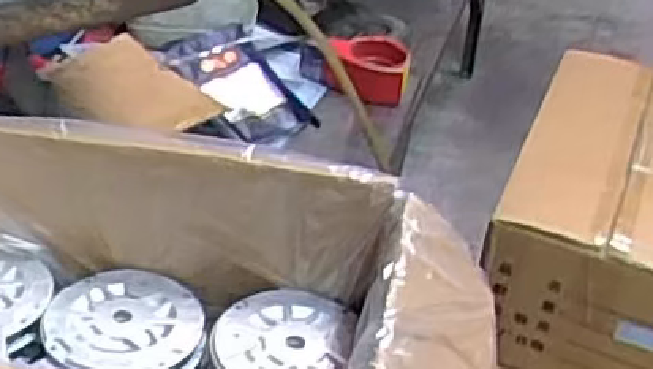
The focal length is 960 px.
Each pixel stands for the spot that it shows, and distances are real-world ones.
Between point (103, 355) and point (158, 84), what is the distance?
41.7 cm

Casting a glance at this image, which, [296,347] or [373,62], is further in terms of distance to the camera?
[373,62]

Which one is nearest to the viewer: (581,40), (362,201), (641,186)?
(362,201)

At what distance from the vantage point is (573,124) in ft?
3.94

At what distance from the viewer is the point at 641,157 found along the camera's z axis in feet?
3.85

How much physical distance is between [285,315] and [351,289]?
61 mm

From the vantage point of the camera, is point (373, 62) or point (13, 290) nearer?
point (13, 290)

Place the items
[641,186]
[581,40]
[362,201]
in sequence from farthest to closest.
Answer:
[581,40] → [641,186] → [362,201]

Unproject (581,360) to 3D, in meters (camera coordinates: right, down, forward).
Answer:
(0.289, 0.200, 1.157)

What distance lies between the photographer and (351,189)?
785 mm

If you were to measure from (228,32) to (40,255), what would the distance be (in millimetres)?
490

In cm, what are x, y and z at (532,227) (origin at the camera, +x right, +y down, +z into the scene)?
(22.4, 4.6, 109.2)

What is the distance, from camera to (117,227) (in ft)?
2.78

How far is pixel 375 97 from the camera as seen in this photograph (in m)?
1.22

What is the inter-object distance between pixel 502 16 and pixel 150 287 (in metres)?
1.83

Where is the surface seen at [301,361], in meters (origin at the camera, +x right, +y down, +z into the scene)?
(-0.021, 0.142, 0.789)

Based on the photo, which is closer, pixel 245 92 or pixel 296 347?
pixel 296 347

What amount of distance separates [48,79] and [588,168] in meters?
0.64

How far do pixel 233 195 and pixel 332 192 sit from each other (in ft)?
0.28

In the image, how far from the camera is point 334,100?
4.016 feet

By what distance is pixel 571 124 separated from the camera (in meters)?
1.20

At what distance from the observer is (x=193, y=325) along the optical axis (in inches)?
32.31

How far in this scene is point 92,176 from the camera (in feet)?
2.71
